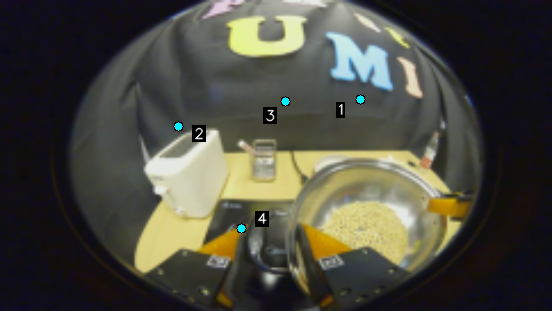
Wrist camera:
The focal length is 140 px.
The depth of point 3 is 50 centimetres.
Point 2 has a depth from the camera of 53 centimetres.
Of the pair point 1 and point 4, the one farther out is point 1.
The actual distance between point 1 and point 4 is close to 66 centimetres.
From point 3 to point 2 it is 52 centimetres.
